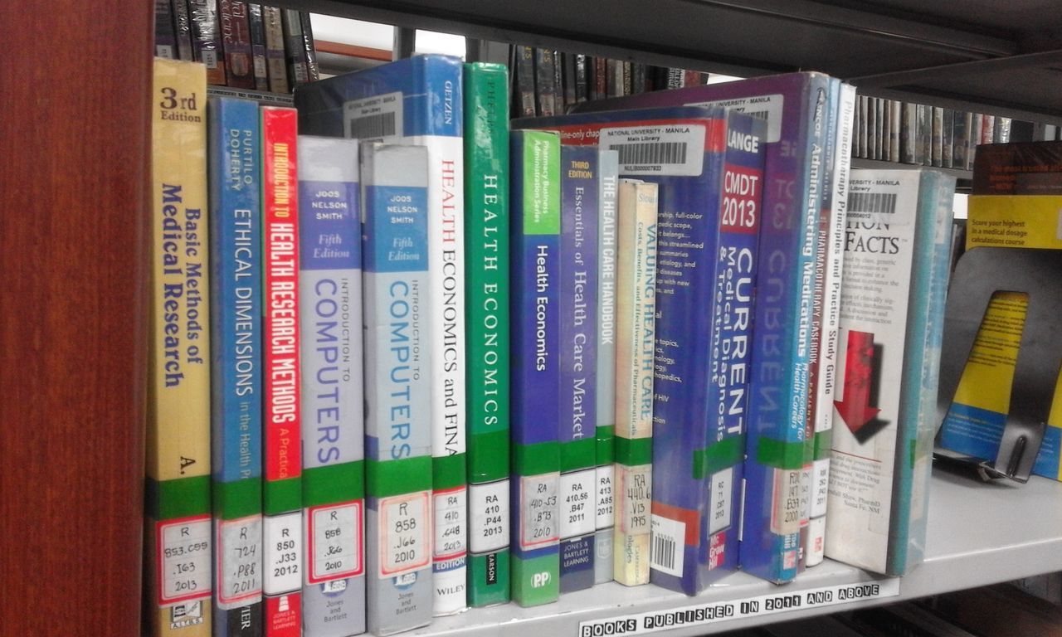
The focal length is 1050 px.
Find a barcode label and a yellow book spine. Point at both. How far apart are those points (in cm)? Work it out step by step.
Barcode label: pixel (757, 110), depth ≈ 54.7 cm
Yellow book spine: pixel (635, 377), depth ≈ 52.9 cm
Offset in the image plane ≈ 15.3 cm
Depth offset = 54.7 − 52.9 = 1.8 cm
Total distance = √(offset in the image plane² + depth offset²) = √(15.3² + 1.8²) = 15.4 cm
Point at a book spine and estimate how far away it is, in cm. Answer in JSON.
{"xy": [485, 332], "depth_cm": 48.9}
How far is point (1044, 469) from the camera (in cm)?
74.6
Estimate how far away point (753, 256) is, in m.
0.54
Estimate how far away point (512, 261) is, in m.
0.49
